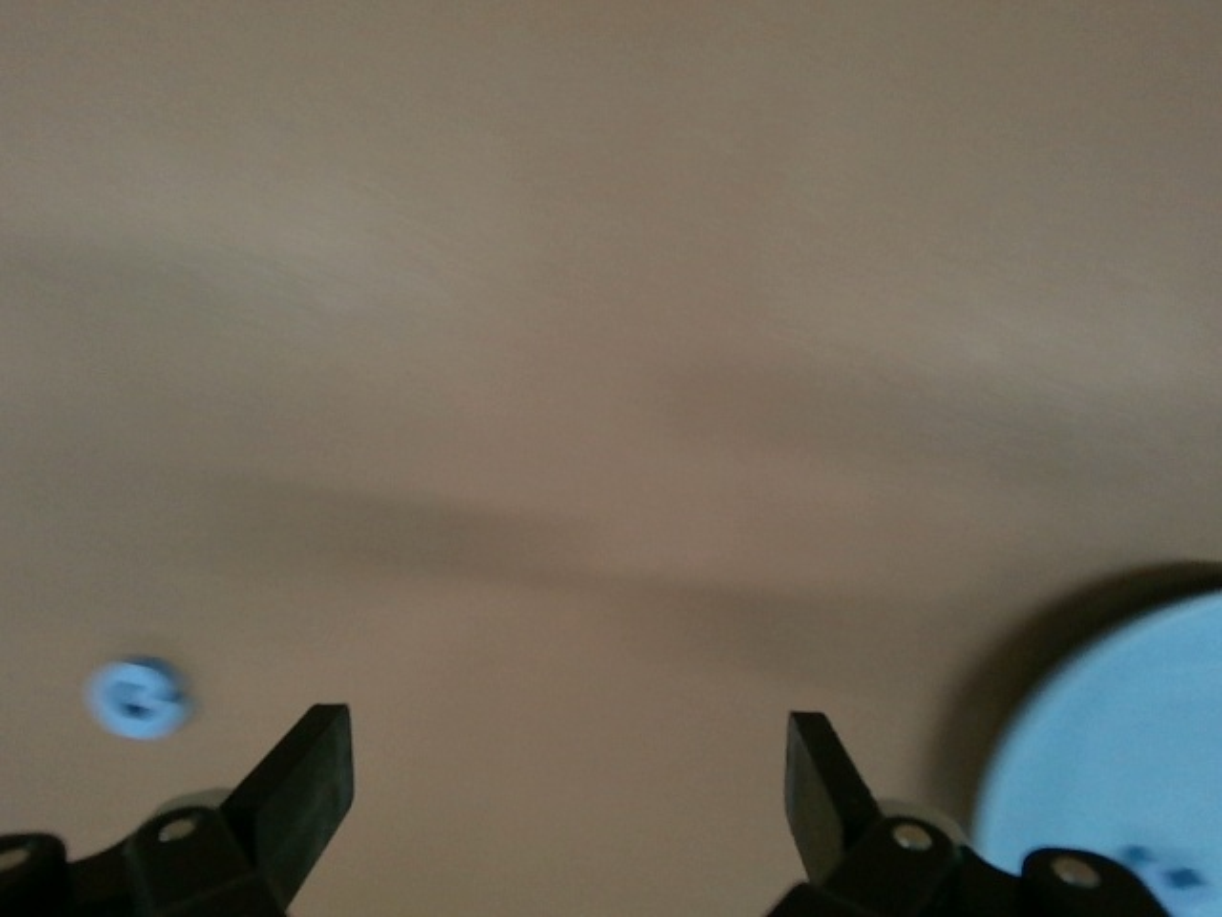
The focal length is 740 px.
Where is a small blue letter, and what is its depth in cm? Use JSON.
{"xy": [136, 696], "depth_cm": 29.3}
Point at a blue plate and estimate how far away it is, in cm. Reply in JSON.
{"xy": [1129, 736], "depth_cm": 28.3}
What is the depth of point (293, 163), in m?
0.261
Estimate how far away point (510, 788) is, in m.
0.300
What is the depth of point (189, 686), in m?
0.298
